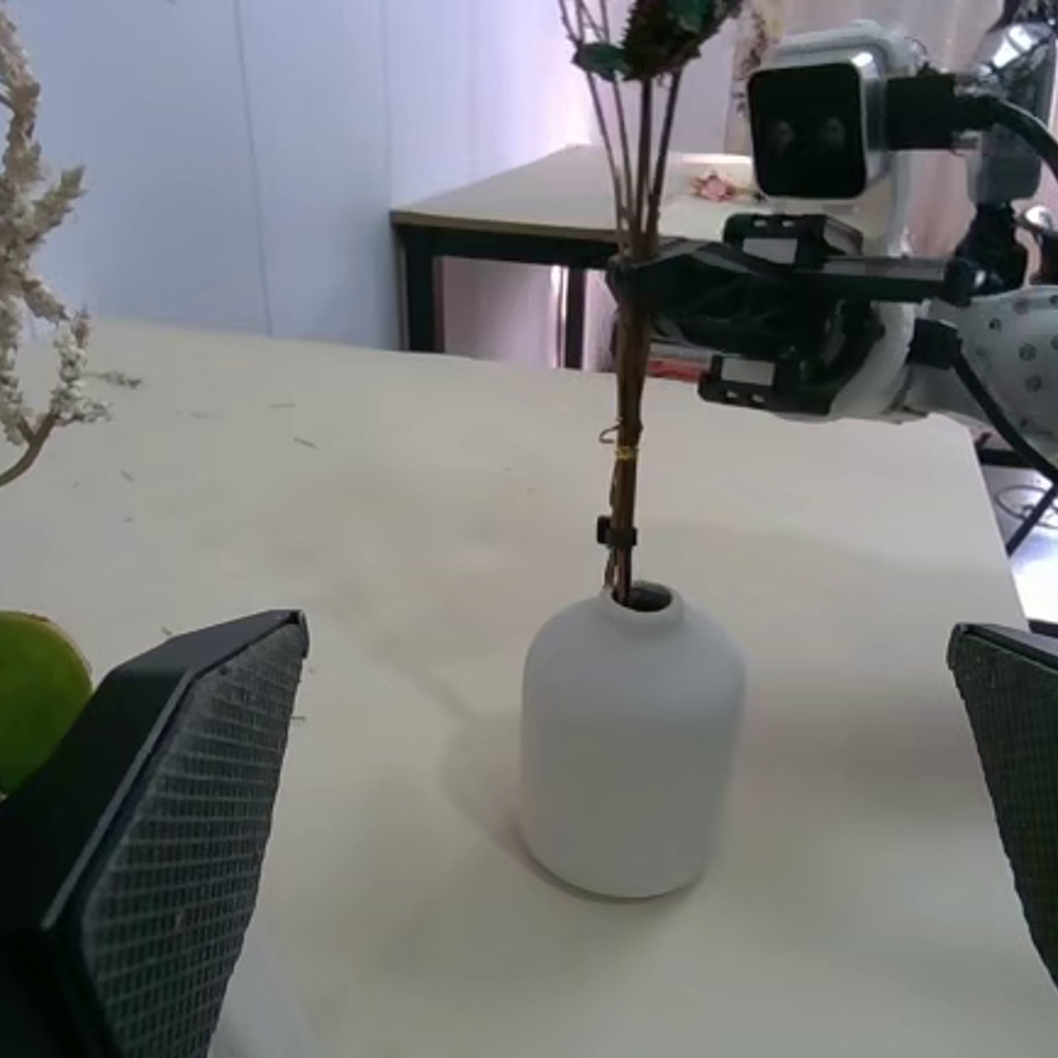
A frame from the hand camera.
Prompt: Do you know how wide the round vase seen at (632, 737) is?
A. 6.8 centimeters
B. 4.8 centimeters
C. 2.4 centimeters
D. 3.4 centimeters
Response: A

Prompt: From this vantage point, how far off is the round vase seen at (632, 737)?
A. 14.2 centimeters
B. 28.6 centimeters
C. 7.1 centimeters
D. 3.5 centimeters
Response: B

